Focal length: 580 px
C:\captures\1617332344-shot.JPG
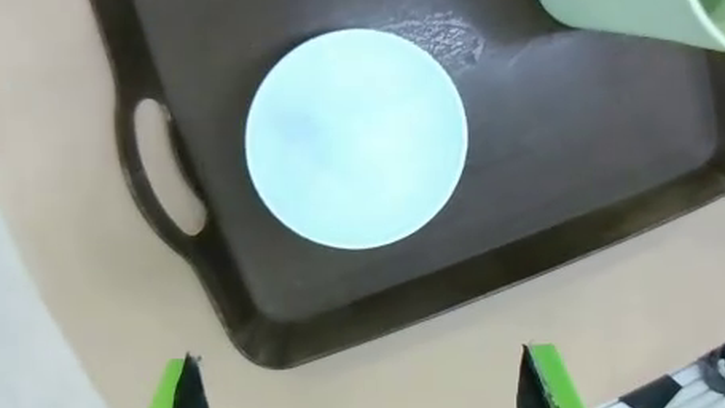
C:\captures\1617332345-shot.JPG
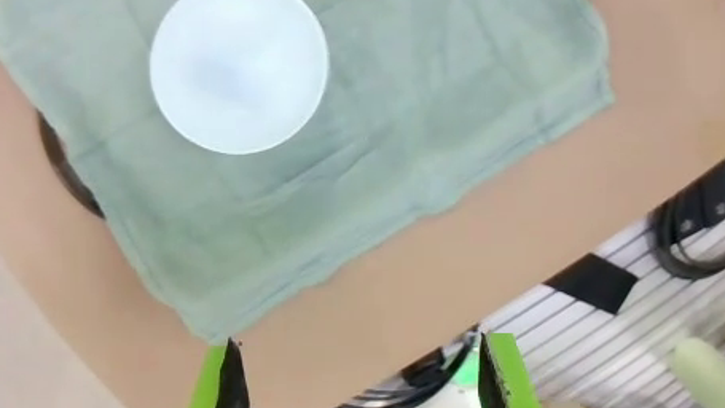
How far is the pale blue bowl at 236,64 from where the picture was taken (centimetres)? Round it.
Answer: Approximately 36 centimeters.
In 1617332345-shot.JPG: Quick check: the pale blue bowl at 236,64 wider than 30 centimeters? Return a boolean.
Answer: False
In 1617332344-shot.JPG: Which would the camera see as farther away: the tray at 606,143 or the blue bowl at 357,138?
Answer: The tray.
